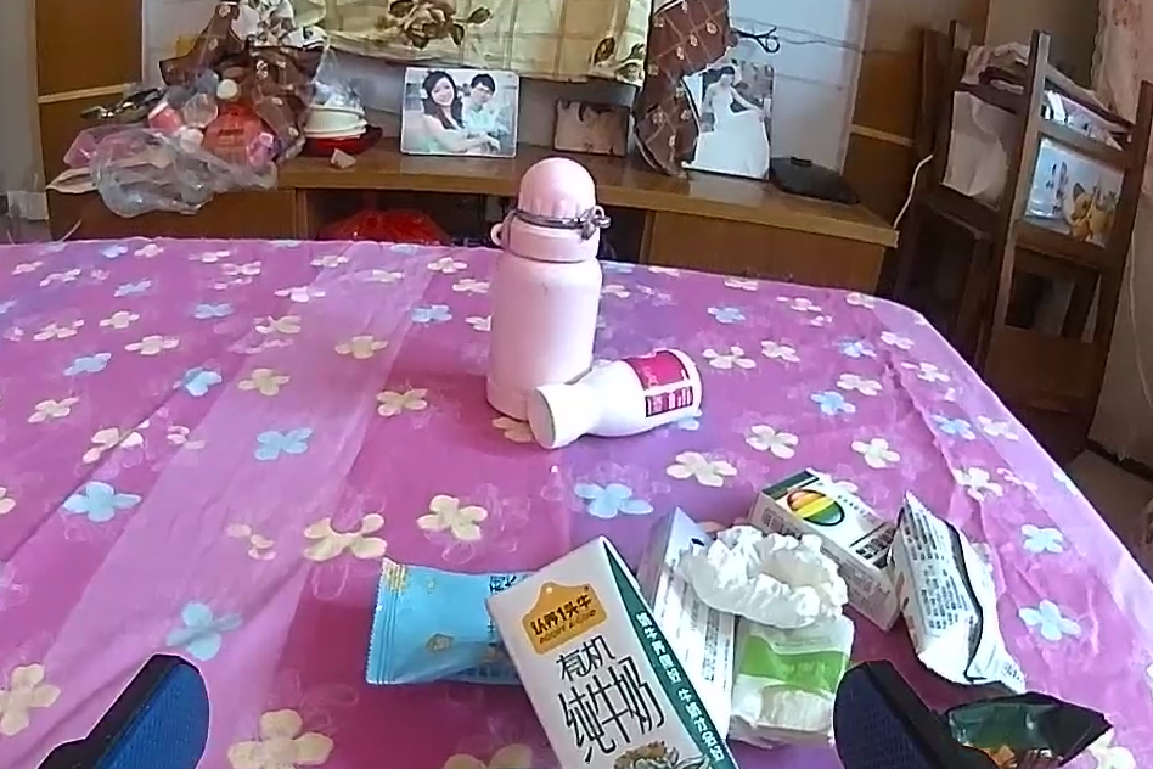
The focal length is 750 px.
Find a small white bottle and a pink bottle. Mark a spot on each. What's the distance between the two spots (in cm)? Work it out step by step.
Small white bottle: at (636, 396), depth: about 46.5 cm
Pink bottle: at (541, 291), depth: about 45.0 cm
Difference in the image plane: about 8.7 cm
Depth difference = 46.5 - 45.0 = 1.5 cm
Total distance = sqrt(difference in the image plane^2 + depth difference^2) = sqrt(8.7^2 + 1.5^2) = 8.8 cm
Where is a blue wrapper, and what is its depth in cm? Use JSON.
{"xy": [433, 626], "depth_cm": 30.7}
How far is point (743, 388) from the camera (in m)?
0.572
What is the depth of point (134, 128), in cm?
130.7
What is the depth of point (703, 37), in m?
1.339
